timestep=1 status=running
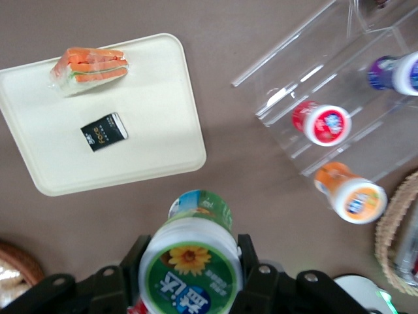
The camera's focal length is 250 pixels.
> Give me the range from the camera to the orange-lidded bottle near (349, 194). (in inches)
Around 11.6 in
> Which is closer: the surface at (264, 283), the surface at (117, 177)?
The surface at (264, 283)
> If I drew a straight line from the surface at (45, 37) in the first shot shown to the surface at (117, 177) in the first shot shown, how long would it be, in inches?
Around 11.7 in
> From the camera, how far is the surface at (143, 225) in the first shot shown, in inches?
Around 22.7 in
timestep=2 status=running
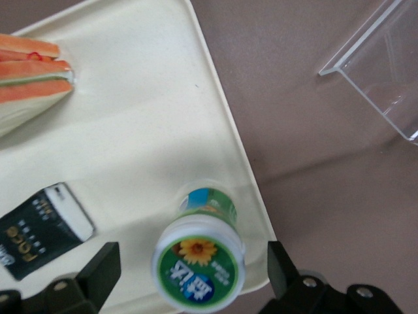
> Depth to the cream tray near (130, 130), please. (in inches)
Around 8.3 in
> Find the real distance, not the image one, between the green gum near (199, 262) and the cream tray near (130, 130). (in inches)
Around 4.9 in
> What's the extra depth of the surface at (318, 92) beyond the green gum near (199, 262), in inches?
Around 2.4 in
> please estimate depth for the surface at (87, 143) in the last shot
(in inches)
Around 8.5 in
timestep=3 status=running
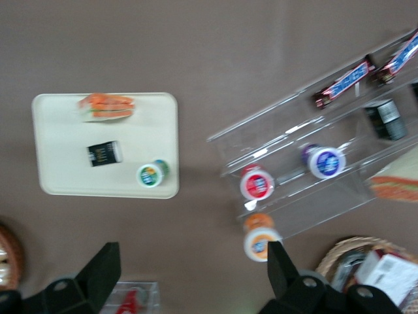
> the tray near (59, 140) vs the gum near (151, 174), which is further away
The tray
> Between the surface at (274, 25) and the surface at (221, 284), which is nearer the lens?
The surface at (274, 25)
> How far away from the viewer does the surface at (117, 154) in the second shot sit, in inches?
Around 8.5 in
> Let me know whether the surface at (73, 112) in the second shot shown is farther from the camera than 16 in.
No
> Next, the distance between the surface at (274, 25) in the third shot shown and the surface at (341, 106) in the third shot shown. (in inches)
Around 9.5 in
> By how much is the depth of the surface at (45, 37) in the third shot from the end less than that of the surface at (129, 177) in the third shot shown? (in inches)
7.7 in
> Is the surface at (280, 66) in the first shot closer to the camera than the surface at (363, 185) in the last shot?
Yes
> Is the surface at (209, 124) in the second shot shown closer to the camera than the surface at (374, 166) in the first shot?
Yes
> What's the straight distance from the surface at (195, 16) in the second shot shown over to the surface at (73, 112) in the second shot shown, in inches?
Around 5.0 in
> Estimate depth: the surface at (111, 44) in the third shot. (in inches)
Around 24.1 in
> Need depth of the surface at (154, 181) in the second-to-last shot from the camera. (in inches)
Around 8.6 in
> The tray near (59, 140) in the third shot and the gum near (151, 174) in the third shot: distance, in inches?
Around 11.7 in
